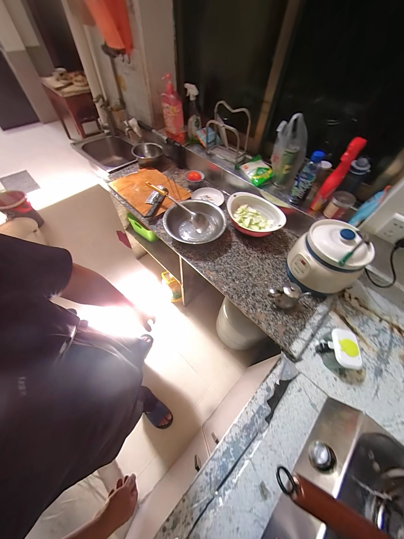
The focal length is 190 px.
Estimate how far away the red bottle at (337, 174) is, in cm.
73.2
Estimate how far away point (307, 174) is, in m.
0.76
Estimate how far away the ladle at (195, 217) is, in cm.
90.6
